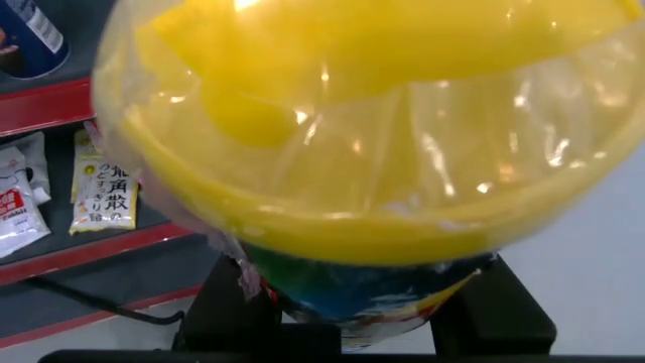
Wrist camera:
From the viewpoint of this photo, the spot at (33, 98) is 346 millimetres away.
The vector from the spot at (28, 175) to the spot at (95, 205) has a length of 164 millimetres.
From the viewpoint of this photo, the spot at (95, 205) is 715 millimetres away.
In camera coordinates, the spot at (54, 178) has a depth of 767 millimetres.
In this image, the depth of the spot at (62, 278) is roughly 1083 millimetres.
